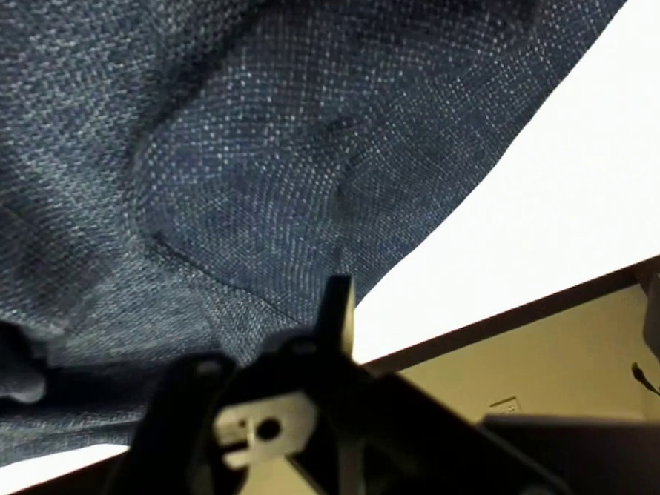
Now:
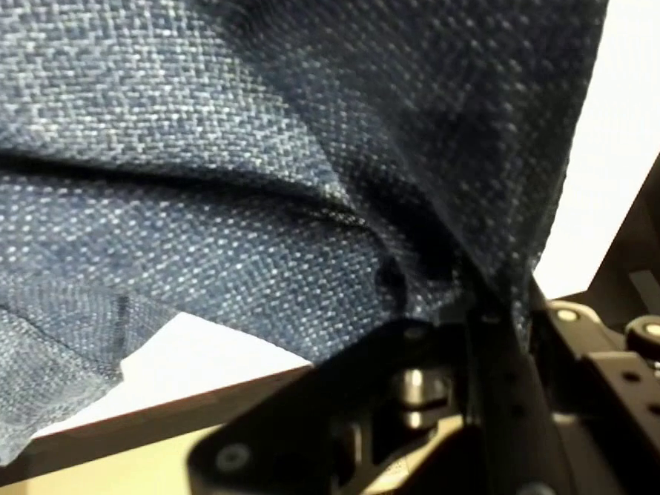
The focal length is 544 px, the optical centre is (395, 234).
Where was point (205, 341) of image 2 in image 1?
[391, 313]
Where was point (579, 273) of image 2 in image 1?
out of view
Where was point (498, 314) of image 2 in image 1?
on the gripper
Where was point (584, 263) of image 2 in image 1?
out of view
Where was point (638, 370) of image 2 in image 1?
on the gripper
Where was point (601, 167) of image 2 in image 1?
out of view
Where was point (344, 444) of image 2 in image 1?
on the gripper
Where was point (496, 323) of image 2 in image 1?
on the gripper
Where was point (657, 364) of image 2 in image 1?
on the gripper
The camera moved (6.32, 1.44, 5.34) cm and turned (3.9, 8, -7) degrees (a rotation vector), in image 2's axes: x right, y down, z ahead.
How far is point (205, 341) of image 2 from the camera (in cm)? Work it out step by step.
Same point in image 1: (391, 313)
Lens distortion: small
With the camera's turn undone = (391, 313) rotated by (-3.9, -8, 7) degrees = (302, 347)
Disparity in x = 302 - 205 = 97 px
Pixels from centre = 302 - 395 = -93 px
Depth = (focal length * move right - pixels from centre * move ahead) / disparity = (544 * 6.32 - (-93) * 5.34) / 97 = (3438.08 - (-496.62)) / 97 = 3934.7 / 97 = 40.6 cm
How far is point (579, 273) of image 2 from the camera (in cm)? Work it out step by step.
Same point in image 1: out of view, so can't triangulate
Depth by eye ~ 49.2 cm
